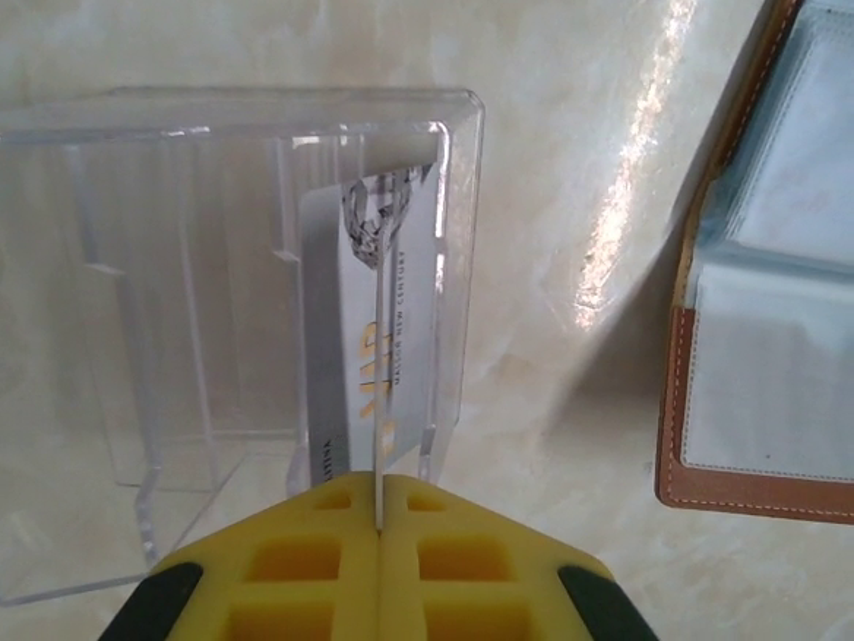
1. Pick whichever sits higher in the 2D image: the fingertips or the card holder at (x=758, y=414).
The card holder at (x=758, y=414).
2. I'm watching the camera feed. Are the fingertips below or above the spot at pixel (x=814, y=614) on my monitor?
Above.
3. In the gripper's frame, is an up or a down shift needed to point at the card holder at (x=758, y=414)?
Down.
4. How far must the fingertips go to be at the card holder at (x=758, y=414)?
~5.4in.
